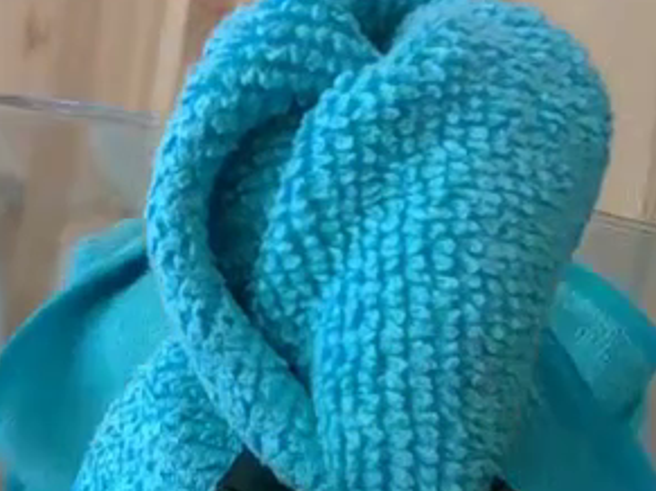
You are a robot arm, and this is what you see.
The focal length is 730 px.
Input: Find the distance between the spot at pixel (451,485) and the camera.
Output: Approx. 0.071 meters
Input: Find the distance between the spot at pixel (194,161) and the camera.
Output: Approx. 0.085 meters
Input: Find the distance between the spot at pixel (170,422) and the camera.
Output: Approx. 0.099 meters
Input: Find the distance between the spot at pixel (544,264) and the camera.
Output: Approx. 0.083 meters
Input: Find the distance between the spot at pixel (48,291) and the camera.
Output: Approx. 0.249 meters
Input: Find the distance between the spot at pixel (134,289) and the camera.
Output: Approx. 0.174 meters
